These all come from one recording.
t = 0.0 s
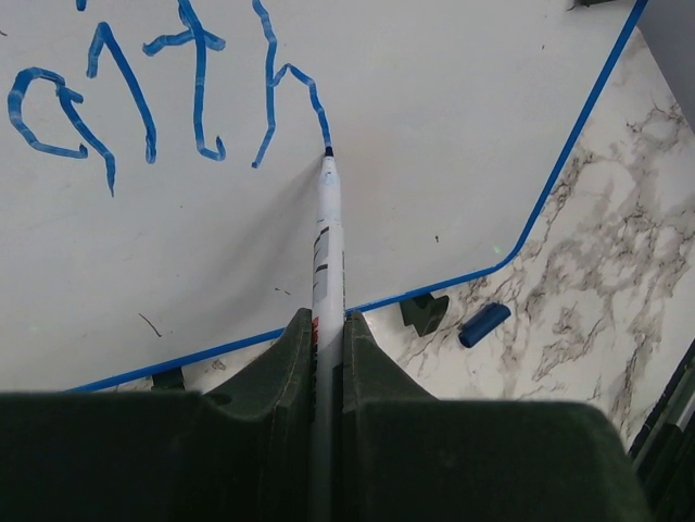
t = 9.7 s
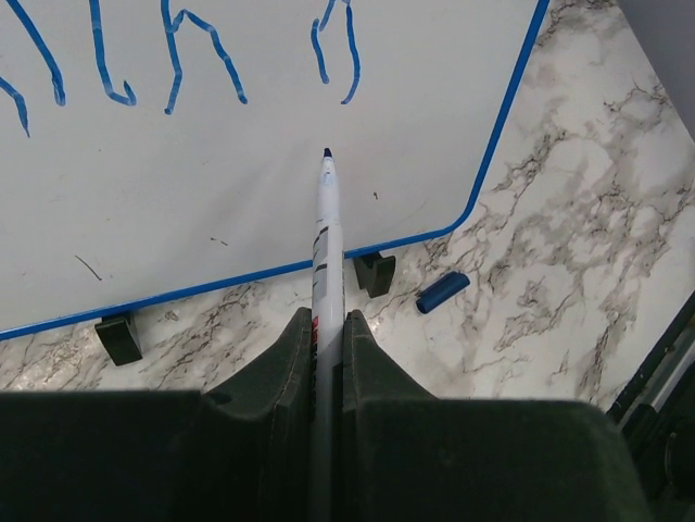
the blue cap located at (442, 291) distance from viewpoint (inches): 11.6
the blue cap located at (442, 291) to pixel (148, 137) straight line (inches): 8.1
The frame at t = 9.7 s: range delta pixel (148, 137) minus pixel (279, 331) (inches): -4.1
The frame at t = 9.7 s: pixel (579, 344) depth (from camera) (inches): 13.8
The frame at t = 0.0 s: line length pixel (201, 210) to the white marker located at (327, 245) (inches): 1.9
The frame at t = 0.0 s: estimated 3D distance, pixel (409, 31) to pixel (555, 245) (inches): 10.1
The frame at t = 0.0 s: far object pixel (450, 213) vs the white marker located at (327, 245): pixel (450, 213)
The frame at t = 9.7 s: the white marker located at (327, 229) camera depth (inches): 5.5
